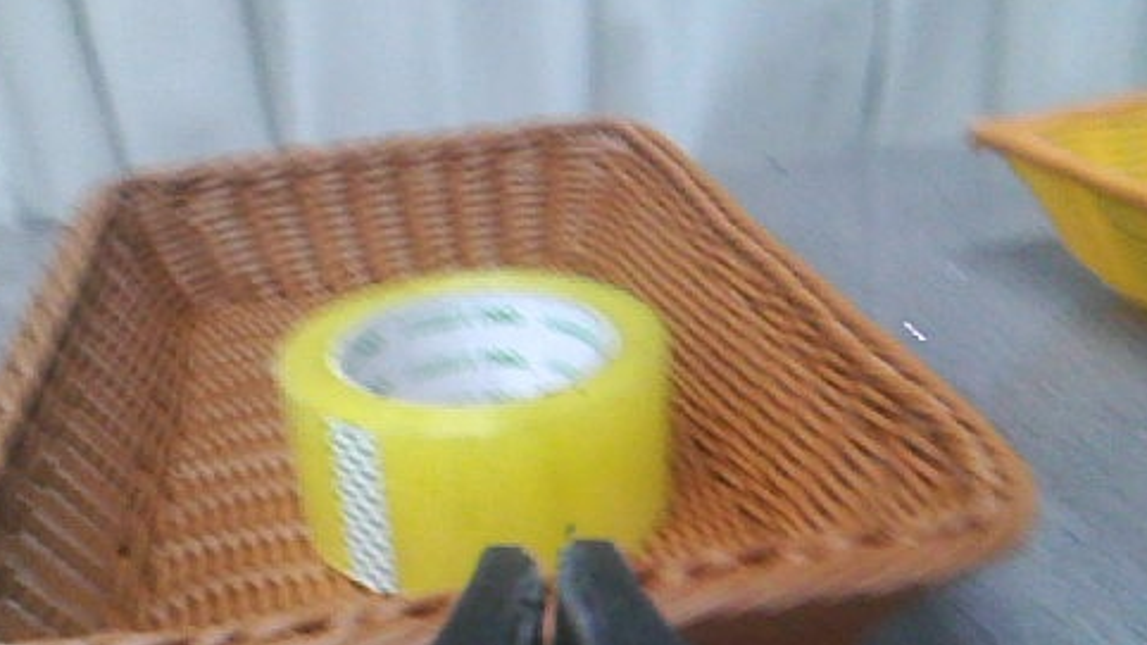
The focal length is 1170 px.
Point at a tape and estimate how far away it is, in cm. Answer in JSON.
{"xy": [472, 410], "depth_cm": 29.5}
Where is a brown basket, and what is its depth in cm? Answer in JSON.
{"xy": [105, 593], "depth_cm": 30.5}
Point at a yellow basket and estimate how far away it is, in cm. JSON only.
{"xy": [1122, 148], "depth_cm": 51.1}
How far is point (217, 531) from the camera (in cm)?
34.9
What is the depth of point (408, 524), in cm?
29.9
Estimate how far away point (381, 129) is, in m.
0.664
